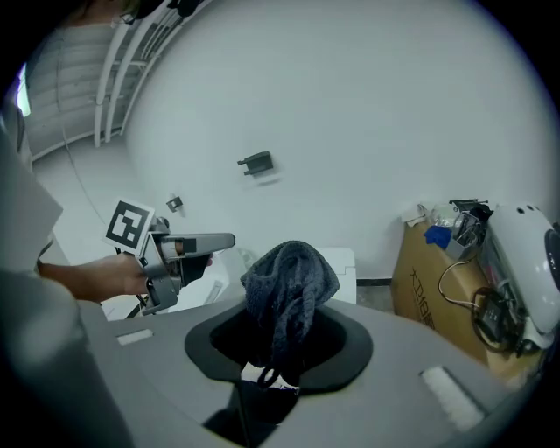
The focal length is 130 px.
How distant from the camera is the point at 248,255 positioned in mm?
1256

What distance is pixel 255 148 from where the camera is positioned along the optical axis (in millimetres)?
693

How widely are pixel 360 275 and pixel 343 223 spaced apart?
488 millimetres

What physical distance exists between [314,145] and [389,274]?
102.9cm

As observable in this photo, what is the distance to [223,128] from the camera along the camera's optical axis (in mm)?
675

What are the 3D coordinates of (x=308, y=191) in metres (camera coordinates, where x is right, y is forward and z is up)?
(0.164, 0.725, 0.211)

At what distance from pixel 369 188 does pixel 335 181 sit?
0.18 m

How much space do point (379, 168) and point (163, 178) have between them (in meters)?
1.93

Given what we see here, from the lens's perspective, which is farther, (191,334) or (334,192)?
(334,192)

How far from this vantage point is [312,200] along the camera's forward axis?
2.450 ft

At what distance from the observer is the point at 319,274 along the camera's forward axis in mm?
86

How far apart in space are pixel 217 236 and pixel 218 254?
77.6cm

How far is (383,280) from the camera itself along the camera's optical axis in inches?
32.91

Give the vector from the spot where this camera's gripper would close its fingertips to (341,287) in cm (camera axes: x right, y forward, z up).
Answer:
(28.7, 42.5, -21.5)

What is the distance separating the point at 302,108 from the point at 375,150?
1.313 feet

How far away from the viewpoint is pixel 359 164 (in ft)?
1.80

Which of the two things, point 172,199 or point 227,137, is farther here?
point 172,199

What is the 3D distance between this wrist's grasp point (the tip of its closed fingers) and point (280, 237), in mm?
877

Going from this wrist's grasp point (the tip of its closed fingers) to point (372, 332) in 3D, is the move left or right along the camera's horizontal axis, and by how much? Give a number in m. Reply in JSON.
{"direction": "right", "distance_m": 0.051}

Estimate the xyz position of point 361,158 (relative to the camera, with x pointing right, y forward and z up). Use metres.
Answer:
(0.395, 0.529, 0.334)

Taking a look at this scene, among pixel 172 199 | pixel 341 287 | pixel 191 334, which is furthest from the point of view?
pixel 172 199

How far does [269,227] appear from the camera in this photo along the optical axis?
3.187 feet

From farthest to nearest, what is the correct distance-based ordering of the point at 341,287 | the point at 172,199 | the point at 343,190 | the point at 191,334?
the point at 172,199
the point at 343,190
the point at 341,287
the point at 191,334

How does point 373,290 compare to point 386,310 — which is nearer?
point 386,310

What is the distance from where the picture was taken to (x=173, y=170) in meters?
1.02

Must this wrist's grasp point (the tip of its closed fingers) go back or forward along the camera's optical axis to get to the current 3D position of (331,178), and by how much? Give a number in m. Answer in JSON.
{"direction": "forward", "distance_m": 0.535}

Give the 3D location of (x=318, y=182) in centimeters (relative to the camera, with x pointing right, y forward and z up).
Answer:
(21.3, 67.6, 24.9)
